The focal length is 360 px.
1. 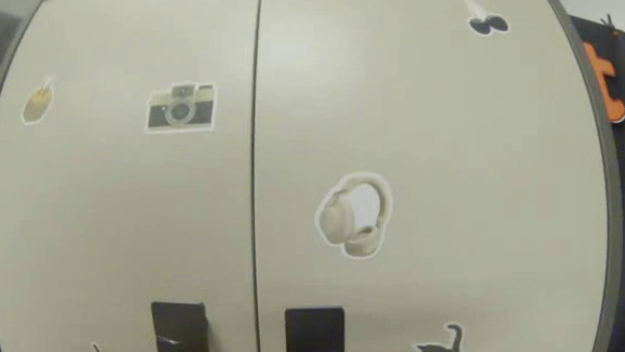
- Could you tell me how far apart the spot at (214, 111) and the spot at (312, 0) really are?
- Just about 112 millimeters.
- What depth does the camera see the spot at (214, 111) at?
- Looks like 192 millimeters.
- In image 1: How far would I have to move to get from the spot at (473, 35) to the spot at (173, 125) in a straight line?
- I'd say 207 millimeters.
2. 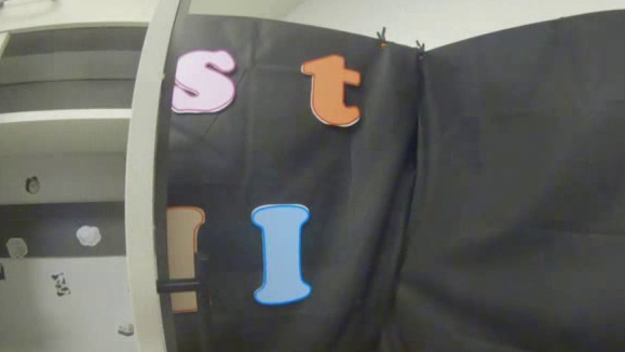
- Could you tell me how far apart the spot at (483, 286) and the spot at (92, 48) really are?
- Looks like 958 millimeters.
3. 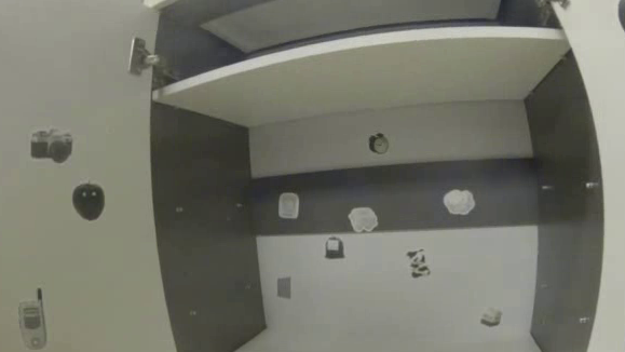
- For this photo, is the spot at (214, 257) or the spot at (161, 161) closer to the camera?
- The spot at (161, 161), I think.
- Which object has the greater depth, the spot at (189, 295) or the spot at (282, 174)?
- the spot at (282, 174)
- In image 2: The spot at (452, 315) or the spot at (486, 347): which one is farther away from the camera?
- I'd go with the spot at (452, 315).
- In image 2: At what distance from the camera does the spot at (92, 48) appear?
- The spot at (92, 48) sits about 473 millimeters away.
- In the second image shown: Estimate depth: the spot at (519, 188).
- I'd say 673 millimeters.
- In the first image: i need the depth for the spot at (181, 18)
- About 210 millimeters.
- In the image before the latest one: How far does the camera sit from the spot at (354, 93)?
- It's about 987 millimeters away.
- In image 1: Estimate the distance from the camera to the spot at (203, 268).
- 172 millimeters or so.
